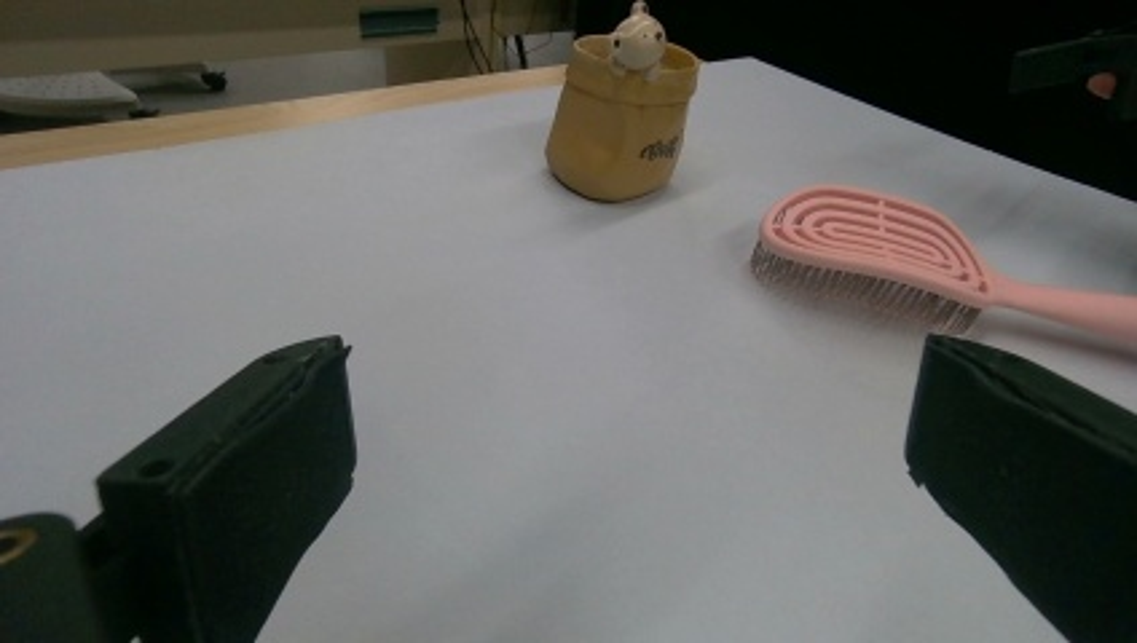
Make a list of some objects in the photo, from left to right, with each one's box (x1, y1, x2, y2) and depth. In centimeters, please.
- yellow fabric pouch: [544, 35, 700, 201]; 32.3 cm
- small plush toy: [611, 0, 668, 80]; 28.7 cm
- pink hair brush: [751, 185, 1137, 346]; 28.7 cm

